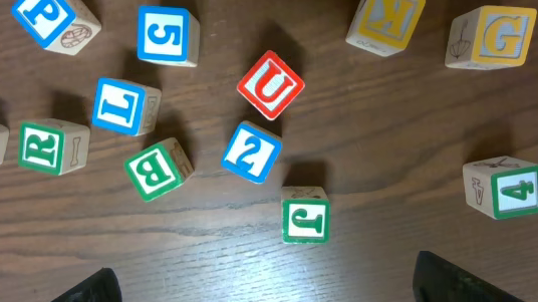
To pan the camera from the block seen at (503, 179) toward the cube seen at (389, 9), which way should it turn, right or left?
left
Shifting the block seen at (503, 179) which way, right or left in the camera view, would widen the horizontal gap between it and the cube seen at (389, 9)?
right
